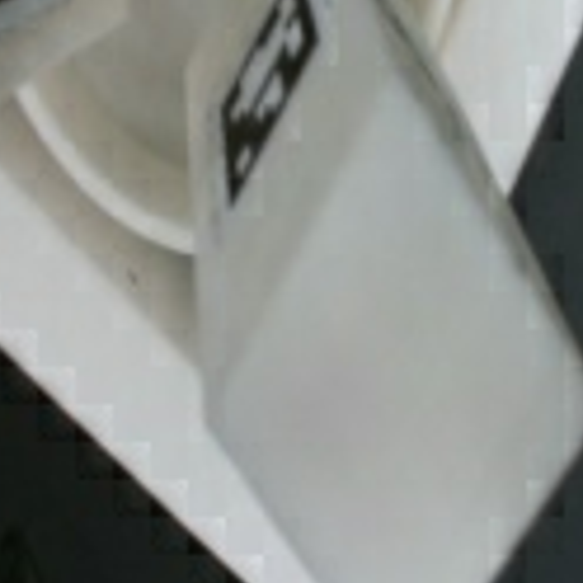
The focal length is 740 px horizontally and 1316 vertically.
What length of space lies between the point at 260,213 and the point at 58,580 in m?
0.133

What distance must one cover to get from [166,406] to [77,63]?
0.047m

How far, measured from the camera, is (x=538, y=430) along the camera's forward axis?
0.304 feet

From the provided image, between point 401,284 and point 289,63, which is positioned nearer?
point 401,284

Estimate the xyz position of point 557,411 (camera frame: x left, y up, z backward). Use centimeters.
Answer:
(-3.3, -0.8, -9.2)

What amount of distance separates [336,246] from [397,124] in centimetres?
1.1

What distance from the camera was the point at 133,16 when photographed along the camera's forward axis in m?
0.166

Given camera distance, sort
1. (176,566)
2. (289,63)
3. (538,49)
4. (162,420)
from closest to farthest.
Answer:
(289,63), (538,49), (162,420), (176,566)

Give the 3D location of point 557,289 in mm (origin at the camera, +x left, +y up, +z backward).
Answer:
(-66, 0, -185)

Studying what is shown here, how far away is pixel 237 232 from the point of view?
0.104 meters

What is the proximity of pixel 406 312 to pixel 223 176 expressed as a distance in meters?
0.037

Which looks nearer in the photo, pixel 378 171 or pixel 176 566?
pixel 378 171

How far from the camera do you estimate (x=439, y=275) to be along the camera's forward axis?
89 millimetres

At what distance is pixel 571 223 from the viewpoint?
181 mm

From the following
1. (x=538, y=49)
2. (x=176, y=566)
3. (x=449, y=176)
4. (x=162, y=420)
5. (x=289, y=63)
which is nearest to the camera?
(x=449, y=176)

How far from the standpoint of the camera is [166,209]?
15.4cm

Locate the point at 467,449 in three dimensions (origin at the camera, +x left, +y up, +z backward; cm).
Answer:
(-2.2, -1.1, -9.3)

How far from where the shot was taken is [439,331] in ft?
0.296

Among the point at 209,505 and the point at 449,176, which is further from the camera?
the point at 209,505

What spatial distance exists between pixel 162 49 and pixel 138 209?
2.6 cm

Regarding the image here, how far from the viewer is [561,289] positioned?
0.185 m

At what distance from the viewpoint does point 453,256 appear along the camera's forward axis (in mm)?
88

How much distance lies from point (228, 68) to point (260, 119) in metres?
0.022
